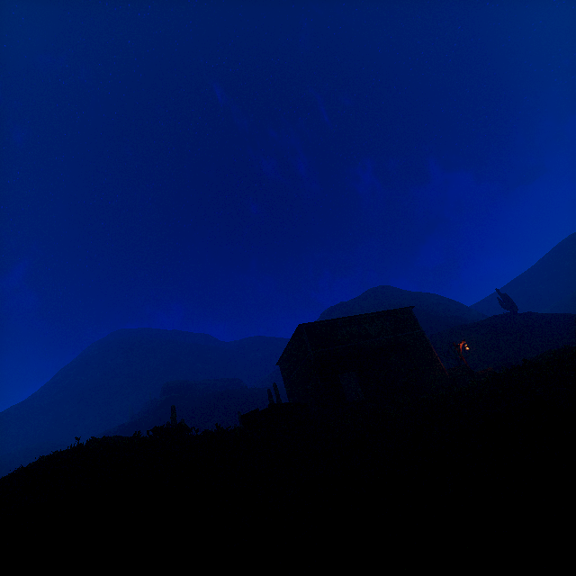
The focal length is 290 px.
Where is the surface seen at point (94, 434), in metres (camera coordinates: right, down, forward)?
(-45.33, 34.18, 67.31)

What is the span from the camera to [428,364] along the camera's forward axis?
21641mm

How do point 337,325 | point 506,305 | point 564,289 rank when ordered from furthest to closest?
point 564,289, point 506,305, point 337,325

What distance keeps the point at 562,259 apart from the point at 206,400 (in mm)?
97897

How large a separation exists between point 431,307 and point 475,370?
95.6 feet

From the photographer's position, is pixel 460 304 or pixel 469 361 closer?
pixel 469 361

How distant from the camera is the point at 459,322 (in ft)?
158

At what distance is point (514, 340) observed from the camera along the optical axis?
3250 cm

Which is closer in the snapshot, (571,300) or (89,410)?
(571,300)

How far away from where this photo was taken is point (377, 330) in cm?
2227

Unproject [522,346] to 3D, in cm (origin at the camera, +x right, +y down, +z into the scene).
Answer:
(2578, 648, 3167)

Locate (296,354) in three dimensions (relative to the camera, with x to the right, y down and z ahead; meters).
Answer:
(0.67, 5.18, 22.53)

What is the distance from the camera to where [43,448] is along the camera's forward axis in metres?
55.8

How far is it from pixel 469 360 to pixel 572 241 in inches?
2955

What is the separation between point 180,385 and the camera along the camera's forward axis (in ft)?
187

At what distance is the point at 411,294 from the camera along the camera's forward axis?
64.1 m

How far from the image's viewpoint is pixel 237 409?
45438mm

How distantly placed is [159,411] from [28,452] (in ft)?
96.4

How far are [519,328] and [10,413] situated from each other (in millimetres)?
111954

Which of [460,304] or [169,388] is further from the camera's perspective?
[460,304]

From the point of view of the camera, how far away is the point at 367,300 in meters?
70.2

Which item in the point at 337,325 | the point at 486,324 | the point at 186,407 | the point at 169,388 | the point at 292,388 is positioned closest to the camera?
the point at 337,325

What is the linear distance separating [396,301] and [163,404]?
2012 inches
